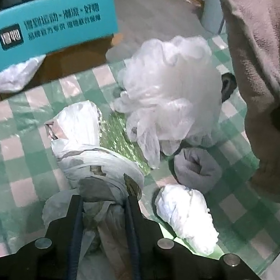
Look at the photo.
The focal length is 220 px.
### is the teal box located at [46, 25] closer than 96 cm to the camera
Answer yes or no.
yes

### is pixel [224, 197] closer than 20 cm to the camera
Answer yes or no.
no

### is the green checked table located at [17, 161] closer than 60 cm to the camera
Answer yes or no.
yes

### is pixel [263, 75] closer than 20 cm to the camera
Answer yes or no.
yes

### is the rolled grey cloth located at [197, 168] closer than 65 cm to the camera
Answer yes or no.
yes

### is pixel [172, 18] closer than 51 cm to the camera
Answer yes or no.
no

